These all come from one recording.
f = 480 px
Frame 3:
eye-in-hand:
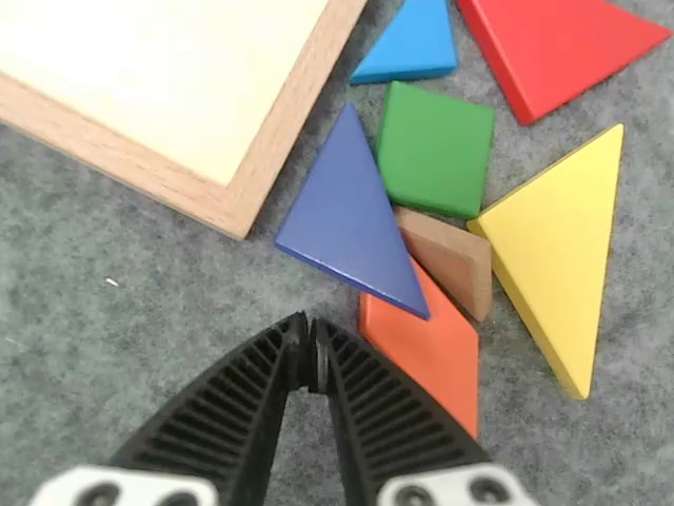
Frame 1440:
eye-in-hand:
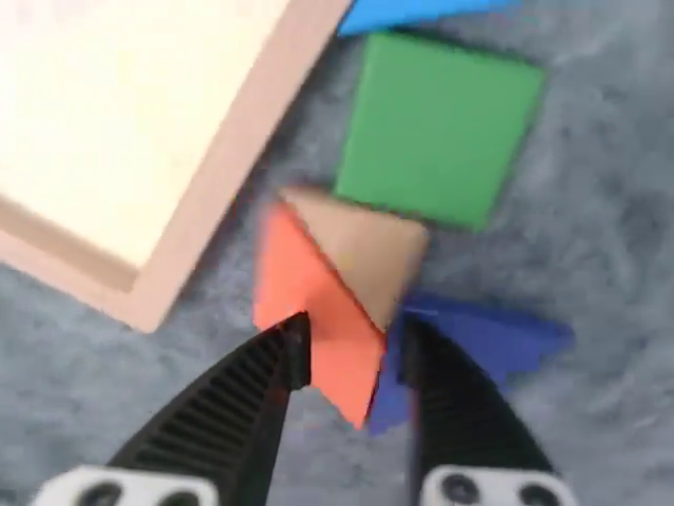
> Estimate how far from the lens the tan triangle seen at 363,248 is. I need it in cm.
11.4
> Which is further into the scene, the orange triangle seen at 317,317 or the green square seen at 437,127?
orange triangle
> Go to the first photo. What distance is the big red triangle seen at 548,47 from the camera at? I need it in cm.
16.1
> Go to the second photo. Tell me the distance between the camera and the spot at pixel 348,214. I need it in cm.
11.0
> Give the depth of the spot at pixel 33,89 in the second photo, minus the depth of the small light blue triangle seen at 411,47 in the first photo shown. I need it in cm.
-4.8
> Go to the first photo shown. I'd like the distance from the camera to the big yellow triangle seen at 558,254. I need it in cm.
15.7
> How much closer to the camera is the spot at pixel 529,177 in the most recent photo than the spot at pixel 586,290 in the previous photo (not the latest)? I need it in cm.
5.3
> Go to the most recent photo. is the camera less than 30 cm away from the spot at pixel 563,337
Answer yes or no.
Yes
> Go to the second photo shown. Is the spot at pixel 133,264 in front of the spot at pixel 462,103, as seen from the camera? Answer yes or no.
No
